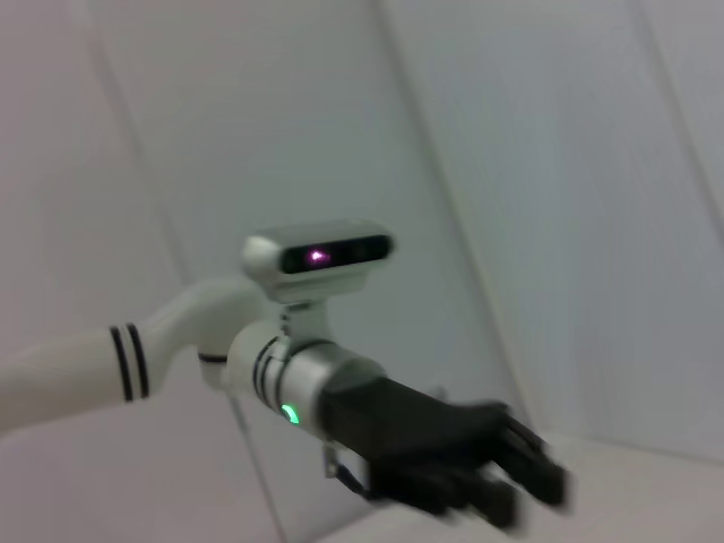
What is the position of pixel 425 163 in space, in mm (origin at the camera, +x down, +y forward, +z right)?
(-150, 934, 76)

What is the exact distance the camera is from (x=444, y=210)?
3.070 feet

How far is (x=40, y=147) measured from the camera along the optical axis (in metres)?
0.78

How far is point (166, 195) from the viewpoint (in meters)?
0.82

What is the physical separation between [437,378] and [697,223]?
405 mm

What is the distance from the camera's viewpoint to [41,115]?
0.78 m

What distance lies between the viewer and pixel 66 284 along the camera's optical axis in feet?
2.55

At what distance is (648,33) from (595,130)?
107 mm

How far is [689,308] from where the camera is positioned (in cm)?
65.0

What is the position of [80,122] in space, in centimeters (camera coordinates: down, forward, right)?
(-17.3, 79.5, -33.2)

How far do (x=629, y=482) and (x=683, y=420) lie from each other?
8.3 centimetres

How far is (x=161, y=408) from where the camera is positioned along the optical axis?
0.81 m

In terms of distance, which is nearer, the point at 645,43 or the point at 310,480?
the point at 645,43

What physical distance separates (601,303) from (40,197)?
24.92 inches

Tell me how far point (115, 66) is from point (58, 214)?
0.19 m

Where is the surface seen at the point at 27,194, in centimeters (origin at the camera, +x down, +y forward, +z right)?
(-8.9, 77.1, -38.1)

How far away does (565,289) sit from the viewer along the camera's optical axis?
0.79m

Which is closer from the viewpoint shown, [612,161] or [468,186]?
[612,161]

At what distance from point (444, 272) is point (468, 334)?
0.09m

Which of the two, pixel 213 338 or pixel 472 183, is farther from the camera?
pixel 472 183

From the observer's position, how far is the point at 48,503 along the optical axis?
75.7cm
